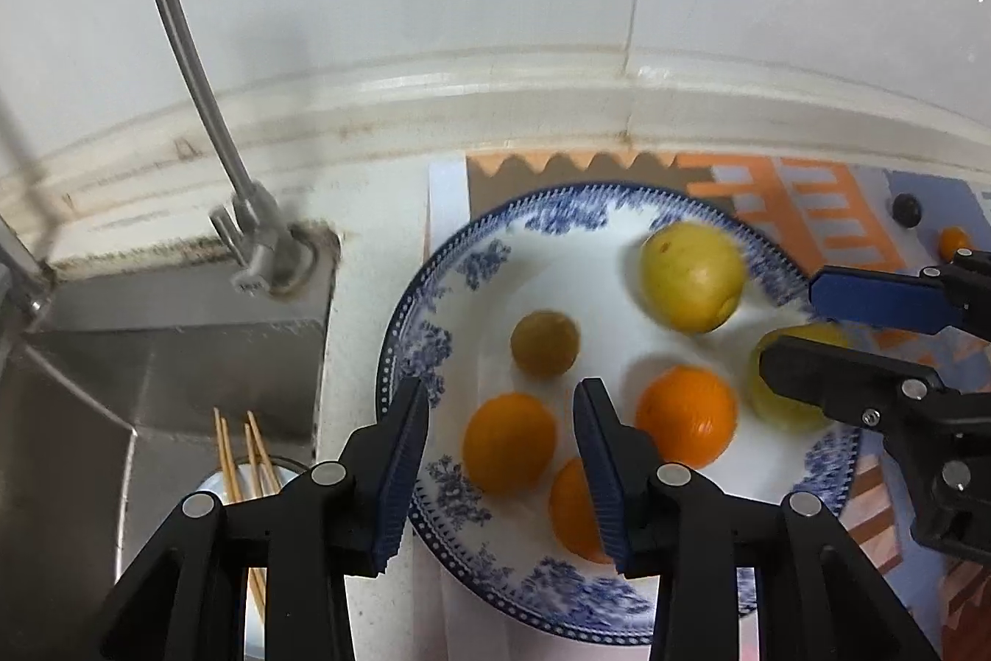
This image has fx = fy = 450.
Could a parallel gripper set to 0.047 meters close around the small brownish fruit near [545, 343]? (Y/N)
Y
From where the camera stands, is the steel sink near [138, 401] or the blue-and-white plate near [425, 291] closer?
blue-and-white plate
